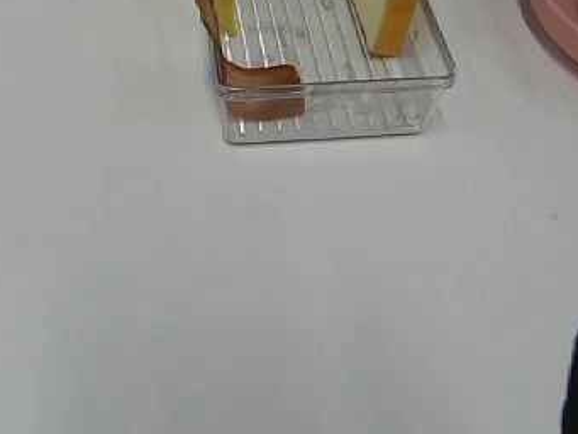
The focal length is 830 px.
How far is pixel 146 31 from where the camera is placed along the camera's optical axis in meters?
0.531

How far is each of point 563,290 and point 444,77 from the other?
0.422 feet

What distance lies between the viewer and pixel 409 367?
403mm

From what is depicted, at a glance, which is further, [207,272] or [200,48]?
[200,48]

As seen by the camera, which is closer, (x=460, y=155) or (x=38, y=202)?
(x=38, y=202)

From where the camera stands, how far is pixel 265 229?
1.456 ft

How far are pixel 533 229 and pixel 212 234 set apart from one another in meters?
0.172

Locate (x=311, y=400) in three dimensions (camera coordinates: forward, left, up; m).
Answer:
(0.387, -0.010, -0.083)

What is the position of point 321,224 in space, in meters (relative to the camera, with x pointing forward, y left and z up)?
(0.450, -0.017, -0.004)

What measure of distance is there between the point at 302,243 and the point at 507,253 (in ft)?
0.352

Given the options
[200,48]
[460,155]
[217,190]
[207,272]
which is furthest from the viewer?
[200,48]

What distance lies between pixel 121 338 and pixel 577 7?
0.385 meters

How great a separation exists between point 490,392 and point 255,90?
194 mm

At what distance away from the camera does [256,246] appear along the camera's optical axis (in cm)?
43.7

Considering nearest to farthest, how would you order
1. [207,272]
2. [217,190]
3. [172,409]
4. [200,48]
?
[172,409]
[207,272]
[217,190]
[200,48]

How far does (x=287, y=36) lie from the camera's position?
54.2 centimetres

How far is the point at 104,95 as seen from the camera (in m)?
0.493

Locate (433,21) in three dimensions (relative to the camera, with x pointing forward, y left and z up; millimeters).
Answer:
(504, -86, 118)

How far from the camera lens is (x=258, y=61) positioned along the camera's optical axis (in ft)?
1.723

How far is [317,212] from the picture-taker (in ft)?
1.492

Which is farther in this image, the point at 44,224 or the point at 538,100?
the point at 538,100

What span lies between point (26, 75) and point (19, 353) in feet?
0.619

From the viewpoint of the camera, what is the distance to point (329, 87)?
1.509 feet
